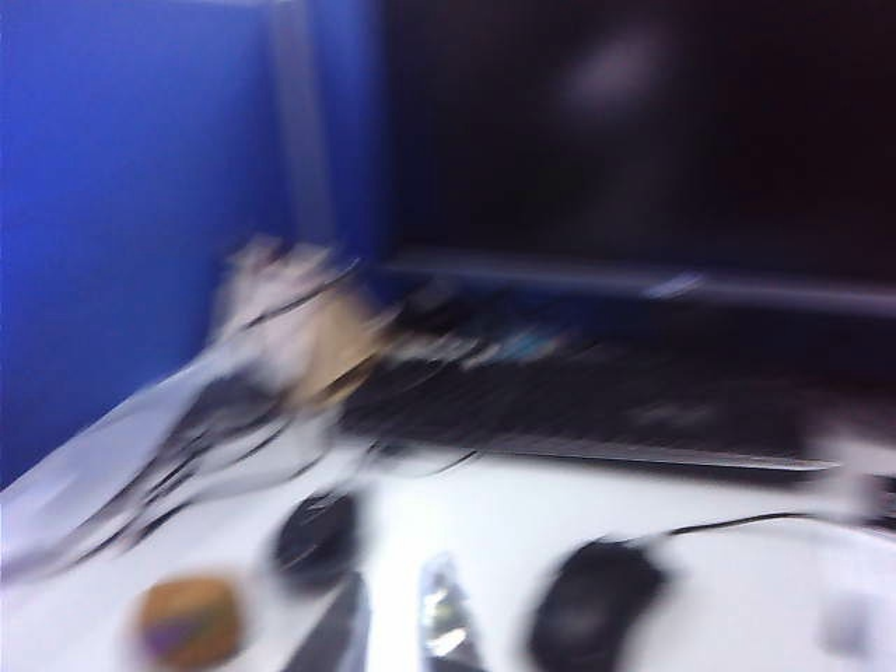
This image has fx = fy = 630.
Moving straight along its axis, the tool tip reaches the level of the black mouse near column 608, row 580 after 19.0cm.
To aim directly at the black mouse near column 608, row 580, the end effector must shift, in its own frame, down.
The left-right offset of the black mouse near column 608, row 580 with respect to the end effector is 9.6cm right.
